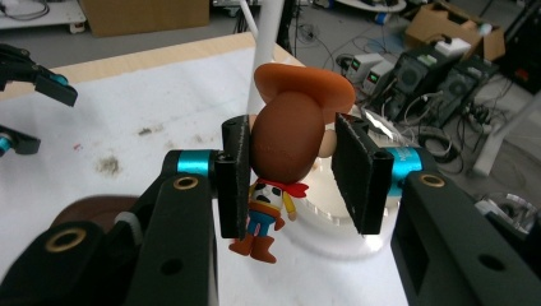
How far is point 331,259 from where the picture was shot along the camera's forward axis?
295 mm

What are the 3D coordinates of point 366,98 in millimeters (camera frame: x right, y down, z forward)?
(575, -320, 1647)

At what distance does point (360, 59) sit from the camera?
1731 mm

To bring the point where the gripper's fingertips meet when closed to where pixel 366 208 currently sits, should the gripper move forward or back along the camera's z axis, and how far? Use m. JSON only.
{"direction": "back", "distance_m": 0.027}

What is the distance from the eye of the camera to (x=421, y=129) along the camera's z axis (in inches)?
61.34

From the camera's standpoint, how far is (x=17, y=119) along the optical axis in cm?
35.4

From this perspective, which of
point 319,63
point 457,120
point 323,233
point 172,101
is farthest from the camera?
point 319,63

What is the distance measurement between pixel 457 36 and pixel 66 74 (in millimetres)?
2514

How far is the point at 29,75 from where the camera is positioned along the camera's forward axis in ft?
0.999

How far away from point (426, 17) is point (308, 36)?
0.974 metres

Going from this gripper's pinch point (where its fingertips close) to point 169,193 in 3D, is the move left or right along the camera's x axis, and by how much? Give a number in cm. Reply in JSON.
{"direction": "left", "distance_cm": 3.4}

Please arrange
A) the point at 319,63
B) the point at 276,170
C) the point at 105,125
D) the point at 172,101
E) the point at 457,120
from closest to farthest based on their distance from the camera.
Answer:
1. the point at 276,170
2. the point at 105,125
3. the point at 172,101
4. the point at 457,120
5. the point at 319,63

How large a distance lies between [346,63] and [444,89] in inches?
26.38

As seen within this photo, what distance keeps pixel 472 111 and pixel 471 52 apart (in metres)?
0.618

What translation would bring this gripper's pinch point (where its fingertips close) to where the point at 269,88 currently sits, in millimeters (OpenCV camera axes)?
(-9, -36, 17)

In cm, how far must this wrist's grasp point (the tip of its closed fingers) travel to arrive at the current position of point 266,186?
1.4

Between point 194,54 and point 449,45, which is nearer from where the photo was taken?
point 194,54

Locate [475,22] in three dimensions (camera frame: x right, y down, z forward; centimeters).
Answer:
(160.5, -102.1, 215.2)

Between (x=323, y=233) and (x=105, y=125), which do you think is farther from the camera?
(x=105, y=125)

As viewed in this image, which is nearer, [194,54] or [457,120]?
[194,54]

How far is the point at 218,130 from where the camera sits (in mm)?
396

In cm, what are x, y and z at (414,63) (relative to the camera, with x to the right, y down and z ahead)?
(72.1, -44.9, 138.2)

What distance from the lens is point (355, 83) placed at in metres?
1.796

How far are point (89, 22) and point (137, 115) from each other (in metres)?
1.574

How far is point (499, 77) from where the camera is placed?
7.418ft

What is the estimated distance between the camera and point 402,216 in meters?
0.076

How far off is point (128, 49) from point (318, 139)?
1.826 metres
